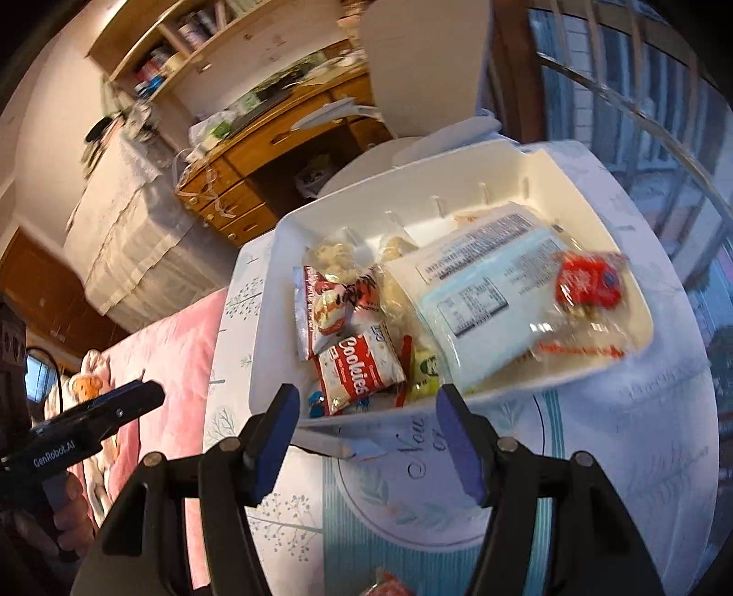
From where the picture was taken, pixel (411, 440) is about 23.8 centimeters away.
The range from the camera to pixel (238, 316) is 42.6 centimeters.
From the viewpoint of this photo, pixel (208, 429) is 35.2 centimeters away.
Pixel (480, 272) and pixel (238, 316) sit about 37.6 centimeters from each other.
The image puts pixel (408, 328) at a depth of 25.1 centimeters.
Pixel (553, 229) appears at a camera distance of 18.9 centimeters.
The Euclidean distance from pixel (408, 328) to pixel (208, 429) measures 33.7 centimeters.
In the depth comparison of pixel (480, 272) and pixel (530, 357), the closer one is pixel (530, 357).
